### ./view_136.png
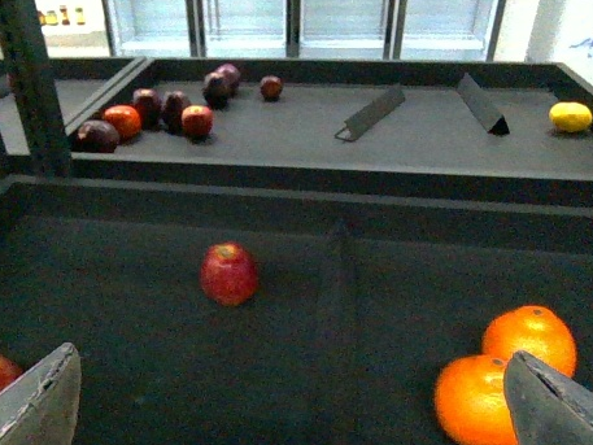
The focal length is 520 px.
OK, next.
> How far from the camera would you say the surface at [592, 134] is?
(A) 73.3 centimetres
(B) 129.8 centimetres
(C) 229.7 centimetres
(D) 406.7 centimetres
(B)
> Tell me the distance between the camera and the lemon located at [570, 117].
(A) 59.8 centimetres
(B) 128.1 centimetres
(B)
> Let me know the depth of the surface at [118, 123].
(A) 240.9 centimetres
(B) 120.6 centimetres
(B)
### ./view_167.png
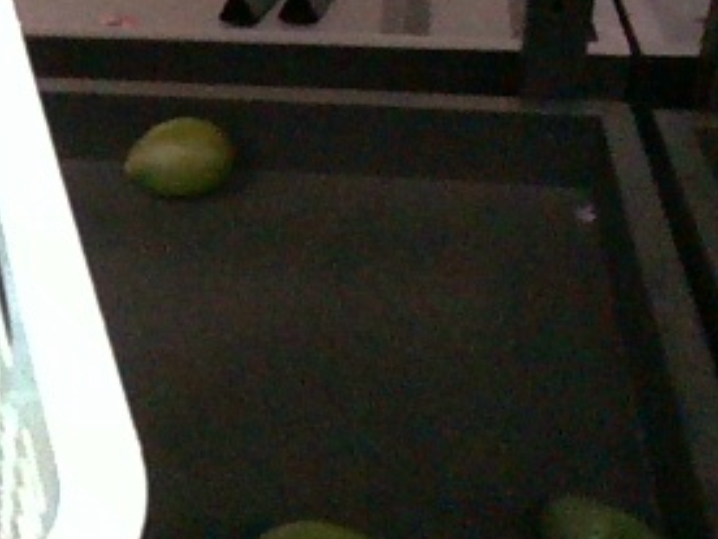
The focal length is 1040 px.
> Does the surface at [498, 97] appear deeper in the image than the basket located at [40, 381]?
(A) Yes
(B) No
(A)
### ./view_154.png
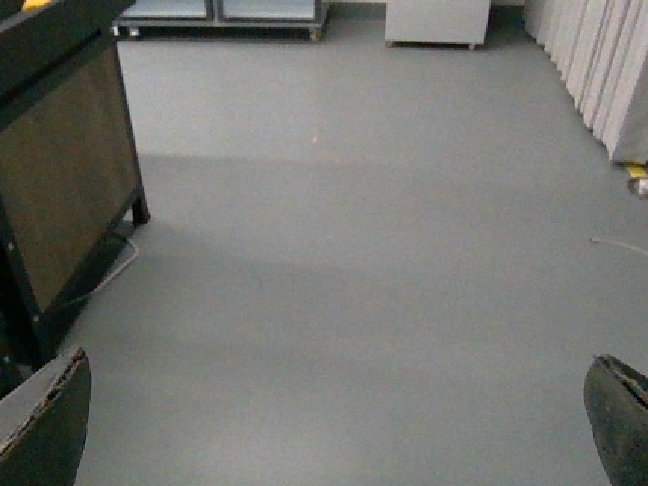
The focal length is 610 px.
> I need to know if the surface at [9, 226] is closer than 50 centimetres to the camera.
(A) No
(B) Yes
(A)
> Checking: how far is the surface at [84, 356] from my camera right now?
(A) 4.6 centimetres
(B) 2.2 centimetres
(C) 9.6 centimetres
(C)
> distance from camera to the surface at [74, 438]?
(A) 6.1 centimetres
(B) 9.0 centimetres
(B)
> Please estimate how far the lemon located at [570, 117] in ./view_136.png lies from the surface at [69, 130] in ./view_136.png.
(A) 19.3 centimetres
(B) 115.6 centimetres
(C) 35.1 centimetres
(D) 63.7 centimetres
(B)
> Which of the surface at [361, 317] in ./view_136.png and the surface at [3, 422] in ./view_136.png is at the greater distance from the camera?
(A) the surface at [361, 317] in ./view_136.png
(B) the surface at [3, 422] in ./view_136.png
(A)
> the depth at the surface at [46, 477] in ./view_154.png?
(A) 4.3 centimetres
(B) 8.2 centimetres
(B)
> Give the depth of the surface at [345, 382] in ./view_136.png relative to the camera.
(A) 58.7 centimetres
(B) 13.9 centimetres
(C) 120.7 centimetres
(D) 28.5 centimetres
(A)
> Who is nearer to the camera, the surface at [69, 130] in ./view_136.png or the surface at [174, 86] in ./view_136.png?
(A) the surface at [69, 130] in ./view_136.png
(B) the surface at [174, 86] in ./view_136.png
(A)
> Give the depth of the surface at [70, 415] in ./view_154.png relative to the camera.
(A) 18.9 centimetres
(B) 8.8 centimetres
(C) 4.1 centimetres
(B)
